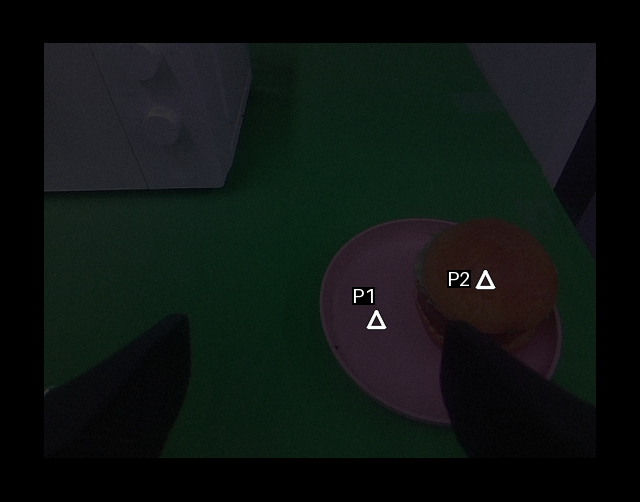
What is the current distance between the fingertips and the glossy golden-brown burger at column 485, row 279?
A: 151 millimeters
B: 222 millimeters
B
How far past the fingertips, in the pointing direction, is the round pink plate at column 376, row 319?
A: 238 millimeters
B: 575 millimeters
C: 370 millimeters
A
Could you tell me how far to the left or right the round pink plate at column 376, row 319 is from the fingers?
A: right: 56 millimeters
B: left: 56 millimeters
A
